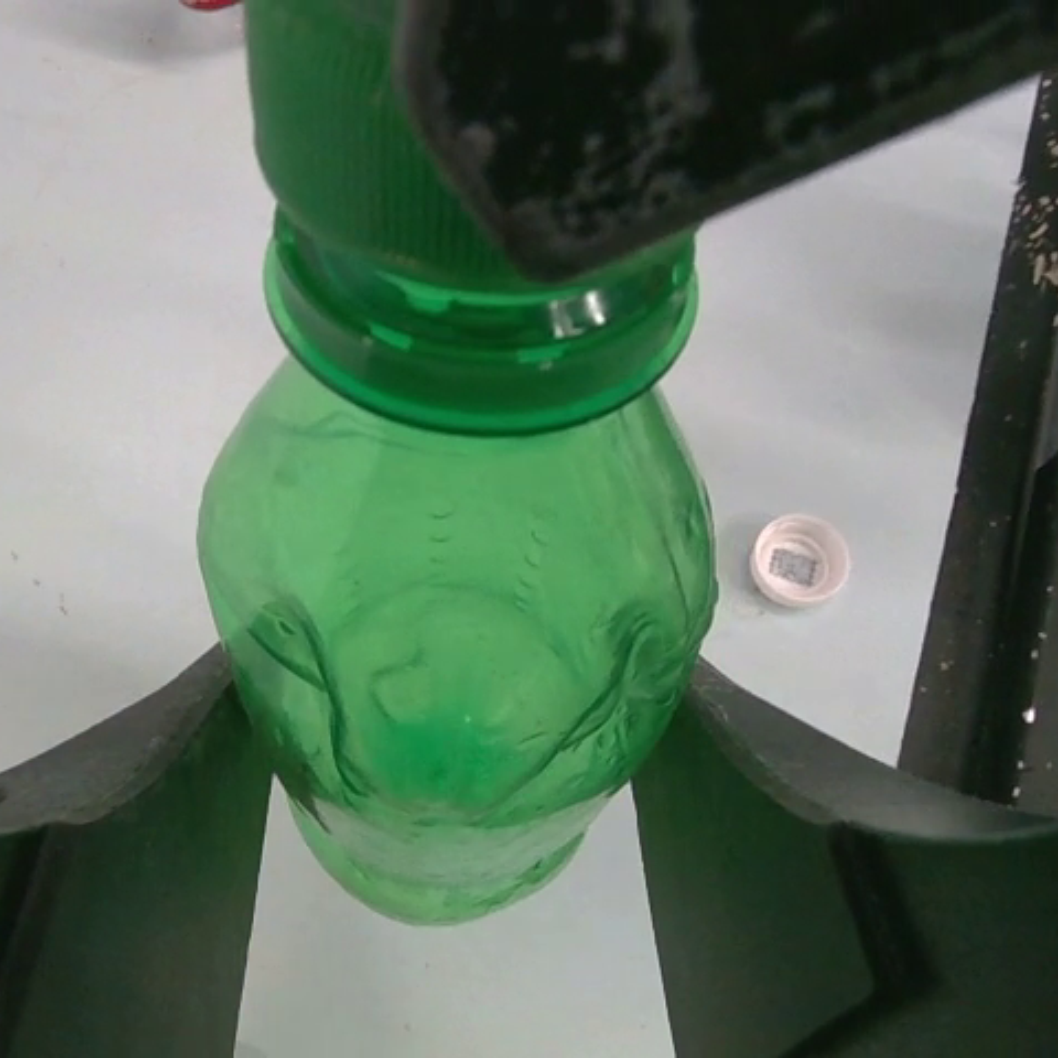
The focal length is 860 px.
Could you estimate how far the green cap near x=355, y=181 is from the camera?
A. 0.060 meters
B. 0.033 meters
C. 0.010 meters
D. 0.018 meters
A.
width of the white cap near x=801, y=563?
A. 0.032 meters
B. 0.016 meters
A.
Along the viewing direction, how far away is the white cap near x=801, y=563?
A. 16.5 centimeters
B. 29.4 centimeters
B.
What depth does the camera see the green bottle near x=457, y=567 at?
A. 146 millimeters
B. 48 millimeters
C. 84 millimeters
C.
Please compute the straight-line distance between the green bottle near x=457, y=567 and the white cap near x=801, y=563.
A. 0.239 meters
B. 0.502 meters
A.
